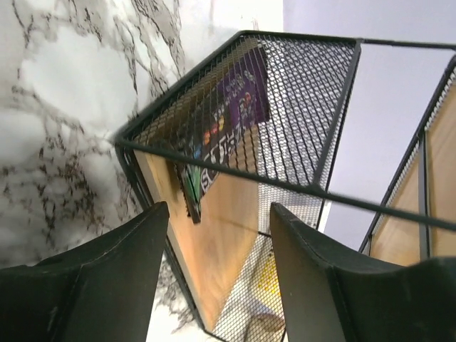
The distance from the fingertips to the wooden board at [442, 130] is 17.4 centimetres.
